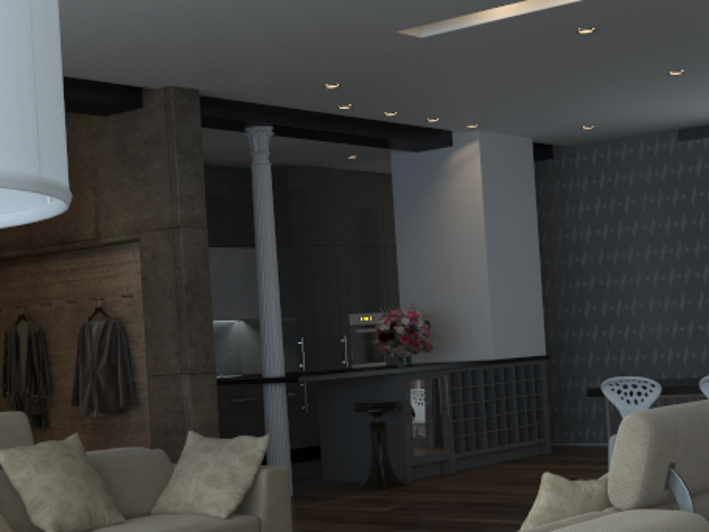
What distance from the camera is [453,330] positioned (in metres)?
12.7

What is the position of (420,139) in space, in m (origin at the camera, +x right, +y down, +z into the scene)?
(0.58, -1.11, 12.27)

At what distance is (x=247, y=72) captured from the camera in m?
9.17

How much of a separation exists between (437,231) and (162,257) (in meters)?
3.90

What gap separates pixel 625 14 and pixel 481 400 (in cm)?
485

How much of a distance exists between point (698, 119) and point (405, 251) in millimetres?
2906

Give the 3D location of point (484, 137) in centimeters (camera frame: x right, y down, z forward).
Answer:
(117, -115, 1257)

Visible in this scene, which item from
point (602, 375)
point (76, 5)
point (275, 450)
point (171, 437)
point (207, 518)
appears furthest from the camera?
point (602, 375)

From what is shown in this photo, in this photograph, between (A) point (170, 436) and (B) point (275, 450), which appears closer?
(A) point (170, 436)

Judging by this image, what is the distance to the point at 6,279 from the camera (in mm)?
10704

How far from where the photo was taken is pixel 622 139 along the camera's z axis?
13.7m

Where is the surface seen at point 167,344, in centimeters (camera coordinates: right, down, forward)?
(-129, 54, 946)

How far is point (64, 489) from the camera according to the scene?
6.12 metres

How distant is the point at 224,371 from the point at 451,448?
3124 millimetres

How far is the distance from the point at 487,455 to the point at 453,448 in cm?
66

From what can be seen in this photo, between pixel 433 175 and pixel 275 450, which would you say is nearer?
pixel 275 450

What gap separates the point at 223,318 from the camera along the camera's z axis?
13553mm

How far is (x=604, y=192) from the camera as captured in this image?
13.8 meters

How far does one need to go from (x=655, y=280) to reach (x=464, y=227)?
83.7 inches

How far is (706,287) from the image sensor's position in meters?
13.1

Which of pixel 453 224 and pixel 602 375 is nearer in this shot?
pixel 453 224

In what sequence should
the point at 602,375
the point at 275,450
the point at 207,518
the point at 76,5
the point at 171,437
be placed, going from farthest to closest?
the point at 602,375 > the point at 275,450 > the point at 171,437 > the point at 76,5 > the point at 207,518

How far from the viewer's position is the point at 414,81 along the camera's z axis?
32.5 feet
